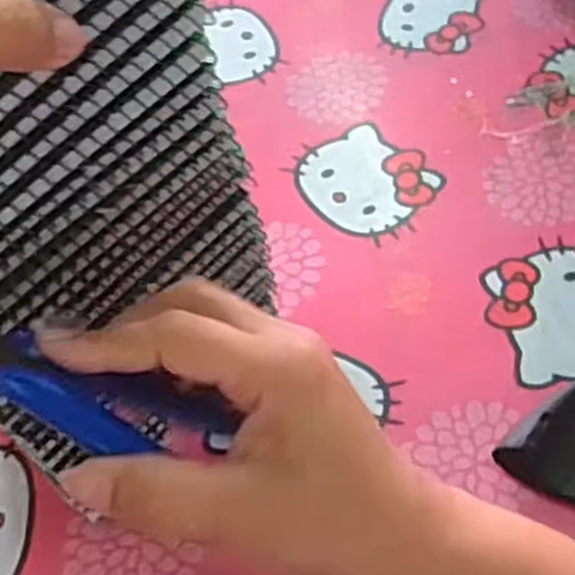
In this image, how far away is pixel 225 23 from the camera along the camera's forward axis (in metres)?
0.59

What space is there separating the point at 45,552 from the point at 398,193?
0.855ft

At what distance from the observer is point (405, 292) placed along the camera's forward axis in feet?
1.53

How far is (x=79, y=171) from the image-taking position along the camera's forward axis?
28.7cm

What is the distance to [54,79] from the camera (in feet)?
0.85

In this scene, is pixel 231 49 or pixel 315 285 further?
pixel 231 49

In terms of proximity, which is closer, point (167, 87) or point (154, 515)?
point (154, 515)

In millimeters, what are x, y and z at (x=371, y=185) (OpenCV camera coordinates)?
(51, -62, 508)

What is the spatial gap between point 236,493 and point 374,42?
385 millimetres

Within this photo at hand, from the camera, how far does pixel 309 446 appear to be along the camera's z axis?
0.27m

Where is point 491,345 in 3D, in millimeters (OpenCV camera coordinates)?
(108, 31, 444)

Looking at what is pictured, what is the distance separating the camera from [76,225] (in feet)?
0.99

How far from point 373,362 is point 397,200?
10.4 cm

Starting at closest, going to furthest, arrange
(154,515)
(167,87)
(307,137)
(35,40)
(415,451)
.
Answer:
(35,40) → (154,515) → (167,87) → (415,451) → (307,137)

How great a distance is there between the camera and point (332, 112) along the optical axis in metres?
0.54

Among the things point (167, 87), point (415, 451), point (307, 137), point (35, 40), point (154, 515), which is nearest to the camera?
point (35, 40)

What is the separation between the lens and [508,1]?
566 mm

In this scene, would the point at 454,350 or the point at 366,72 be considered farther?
the point at 366,72

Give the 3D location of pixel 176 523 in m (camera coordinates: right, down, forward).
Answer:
(-0.031, 0.068, 0.264)

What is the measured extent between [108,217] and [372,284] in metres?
0.20

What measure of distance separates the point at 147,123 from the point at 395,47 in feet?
1.01

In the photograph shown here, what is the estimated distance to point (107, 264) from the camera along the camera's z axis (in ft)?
1.08

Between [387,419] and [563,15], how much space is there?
0.31 metres
